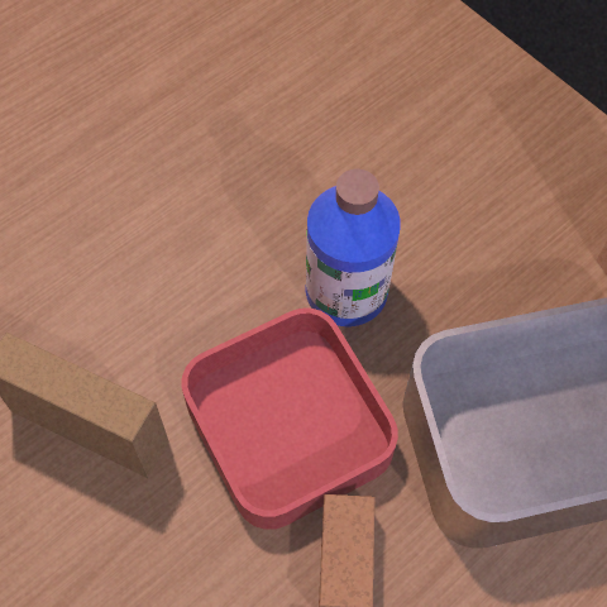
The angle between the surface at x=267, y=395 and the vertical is 90°.
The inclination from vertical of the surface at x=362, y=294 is 0°.
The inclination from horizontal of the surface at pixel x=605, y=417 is 0°.
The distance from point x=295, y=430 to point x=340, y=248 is 15.1 cm.
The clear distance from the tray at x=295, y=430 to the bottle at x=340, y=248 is 1.0 cm.
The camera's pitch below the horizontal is 62°.
